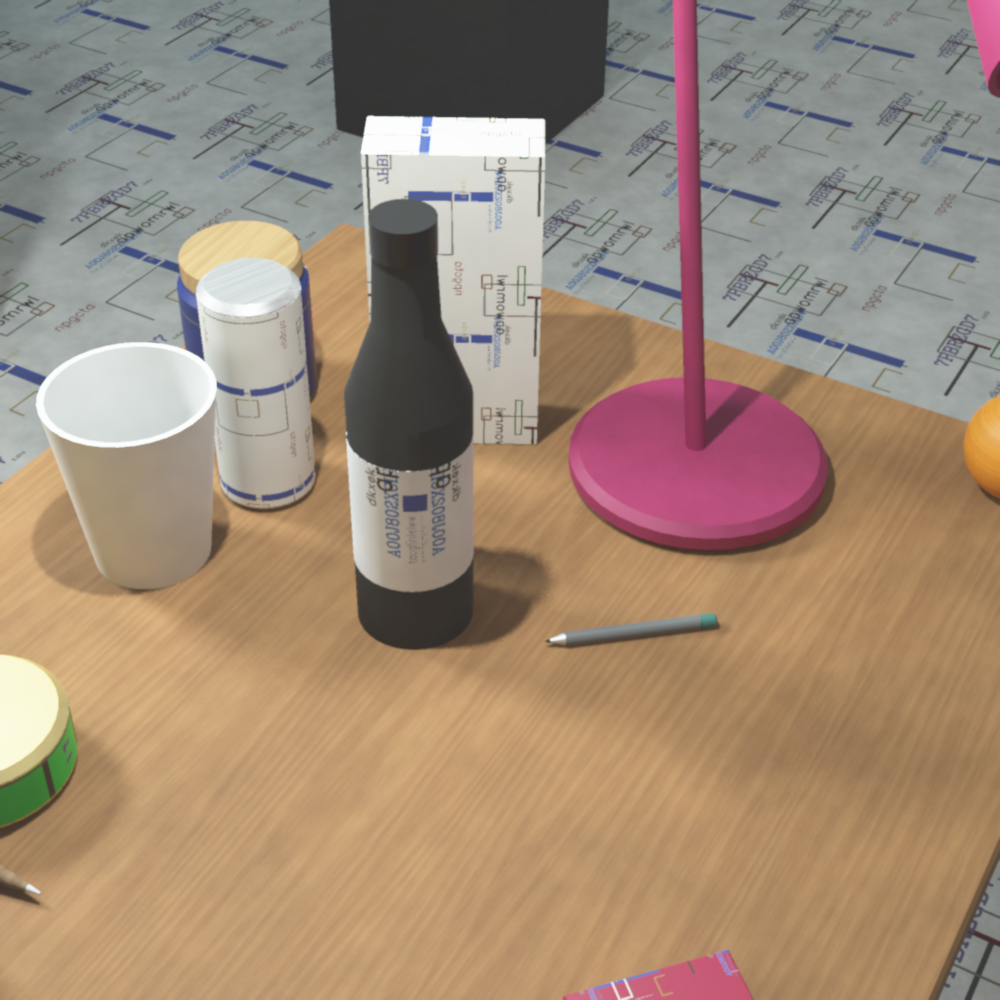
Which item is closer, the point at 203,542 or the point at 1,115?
the point at 203,542

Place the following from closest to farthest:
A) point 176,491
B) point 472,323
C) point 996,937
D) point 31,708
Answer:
point 31,708 < point 176,491 < point 472,323 < point 996,937

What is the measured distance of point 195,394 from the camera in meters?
0.85

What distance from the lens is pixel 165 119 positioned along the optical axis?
2808mm

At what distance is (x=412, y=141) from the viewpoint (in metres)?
0.85

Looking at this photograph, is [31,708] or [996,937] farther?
[996,937]

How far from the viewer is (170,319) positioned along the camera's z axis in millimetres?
2335

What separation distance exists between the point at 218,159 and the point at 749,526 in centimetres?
200.3

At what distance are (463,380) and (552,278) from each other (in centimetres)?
170.3

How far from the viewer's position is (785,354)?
2282 millimetres

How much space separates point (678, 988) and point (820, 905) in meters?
0.10

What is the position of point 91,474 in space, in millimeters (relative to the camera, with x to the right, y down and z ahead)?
(-199, -12, 799)

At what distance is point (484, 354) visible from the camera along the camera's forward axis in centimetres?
91.6

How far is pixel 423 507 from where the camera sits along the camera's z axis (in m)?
0.77

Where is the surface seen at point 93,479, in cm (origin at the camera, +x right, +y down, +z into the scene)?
(-19.8, -1.0, 80.1)

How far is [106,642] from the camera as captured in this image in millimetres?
828

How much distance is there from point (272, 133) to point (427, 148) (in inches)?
79.18

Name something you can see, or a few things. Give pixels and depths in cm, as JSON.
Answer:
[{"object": "can", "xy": [258, 381], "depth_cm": 84.9}, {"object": "pen", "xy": [635, 630], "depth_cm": 83.0}]
